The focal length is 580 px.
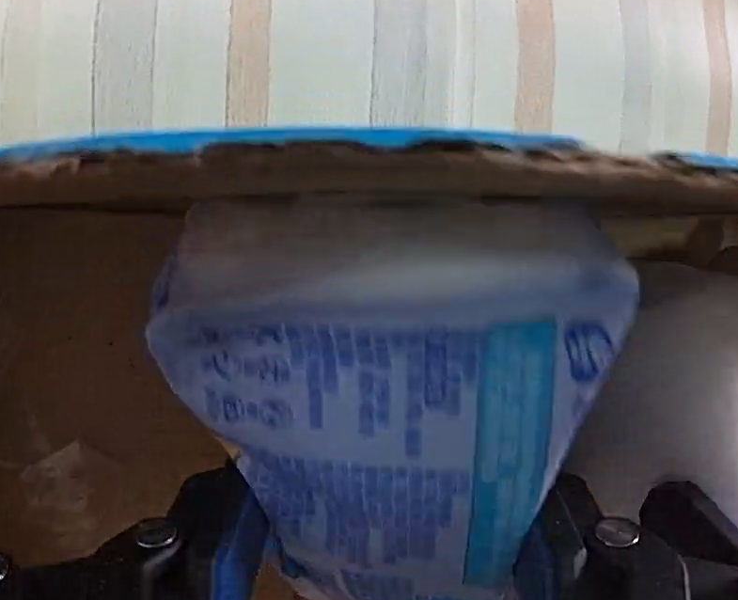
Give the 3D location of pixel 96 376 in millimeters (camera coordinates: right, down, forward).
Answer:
(-76, 22, 149)

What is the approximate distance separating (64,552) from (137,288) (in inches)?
3.89

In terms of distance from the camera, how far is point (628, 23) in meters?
0.162

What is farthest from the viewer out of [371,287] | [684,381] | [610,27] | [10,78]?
[610,27]

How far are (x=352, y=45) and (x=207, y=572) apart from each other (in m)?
0.134

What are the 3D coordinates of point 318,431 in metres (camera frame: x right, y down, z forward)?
(-0.007, 0.018, 0.079)

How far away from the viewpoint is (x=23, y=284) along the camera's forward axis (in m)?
0.137

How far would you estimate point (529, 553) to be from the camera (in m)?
0.081

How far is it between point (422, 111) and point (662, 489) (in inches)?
4.55

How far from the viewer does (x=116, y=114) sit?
14.1 centimetres

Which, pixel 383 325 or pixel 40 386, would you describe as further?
pixel 40 386

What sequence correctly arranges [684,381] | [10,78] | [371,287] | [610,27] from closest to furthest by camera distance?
[371,287] → [684,381] → [10,78] → [610,27]

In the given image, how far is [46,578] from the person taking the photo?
0.068 meters

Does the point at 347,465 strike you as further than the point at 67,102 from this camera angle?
No

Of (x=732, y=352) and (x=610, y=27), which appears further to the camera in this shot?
(x=610, y=27)

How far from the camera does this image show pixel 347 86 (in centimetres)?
15.1

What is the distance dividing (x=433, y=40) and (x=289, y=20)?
4.2 centimetres

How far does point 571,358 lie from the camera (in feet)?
0.245

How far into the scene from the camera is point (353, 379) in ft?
0.247

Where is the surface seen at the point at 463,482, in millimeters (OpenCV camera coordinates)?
(13, 26, 79)

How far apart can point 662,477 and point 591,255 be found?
0.192 ft

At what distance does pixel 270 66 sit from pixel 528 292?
108 millimetres

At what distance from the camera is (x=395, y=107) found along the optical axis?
0.155m
